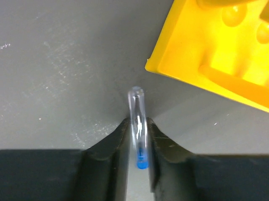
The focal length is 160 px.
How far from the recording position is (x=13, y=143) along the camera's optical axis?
0.146 meters

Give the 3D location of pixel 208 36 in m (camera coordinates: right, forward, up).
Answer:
(0.049, 0.111, 0.044)

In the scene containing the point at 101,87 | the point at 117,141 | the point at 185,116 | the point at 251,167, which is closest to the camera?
the point at 251,167

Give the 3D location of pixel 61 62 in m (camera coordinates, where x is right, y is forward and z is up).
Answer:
(-0.057, 0.123, 0.029)

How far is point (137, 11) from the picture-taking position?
116mm

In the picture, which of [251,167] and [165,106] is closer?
[251,167]

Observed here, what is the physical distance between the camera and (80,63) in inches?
4.93

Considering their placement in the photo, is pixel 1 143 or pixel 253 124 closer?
pixel 1 143

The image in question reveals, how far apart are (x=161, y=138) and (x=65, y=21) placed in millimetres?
101

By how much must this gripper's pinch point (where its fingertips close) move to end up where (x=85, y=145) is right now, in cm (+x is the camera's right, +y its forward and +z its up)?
(-5.1, 0.8, -2.4)

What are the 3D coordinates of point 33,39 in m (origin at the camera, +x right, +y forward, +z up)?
(-0.072, 0.114, 0.043)

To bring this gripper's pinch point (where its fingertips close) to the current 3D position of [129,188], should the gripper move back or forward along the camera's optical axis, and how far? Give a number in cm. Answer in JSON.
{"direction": "forward", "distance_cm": 4.2}

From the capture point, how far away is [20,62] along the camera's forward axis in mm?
119

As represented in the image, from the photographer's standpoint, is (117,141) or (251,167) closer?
(251,167)

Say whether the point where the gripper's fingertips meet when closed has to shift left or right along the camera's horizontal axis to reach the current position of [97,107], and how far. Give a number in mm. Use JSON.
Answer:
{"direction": "left", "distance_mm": 35}

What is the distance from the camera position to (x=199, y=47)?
11.4 cm

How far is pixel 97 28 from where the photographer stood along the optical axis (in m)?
0.117

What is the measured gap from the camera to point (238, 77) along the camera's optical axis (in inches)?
5.09

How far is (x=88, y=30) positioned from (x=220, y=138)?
6.57 inches

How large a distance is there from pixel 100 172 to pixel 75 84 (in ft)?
0.322

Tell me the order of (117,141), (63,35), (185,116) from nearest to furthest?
1. (117,141)
2. (63,35)
3. (185,116)

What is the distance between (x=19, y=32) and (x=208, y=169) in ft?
0.451

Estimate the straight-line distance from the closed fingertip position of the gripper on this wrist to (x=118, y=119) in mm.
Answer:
18

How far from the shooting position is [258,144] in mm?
190

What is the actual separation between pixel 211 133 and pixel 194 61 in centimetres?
9.1

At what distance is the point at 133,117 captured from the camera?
0.147m
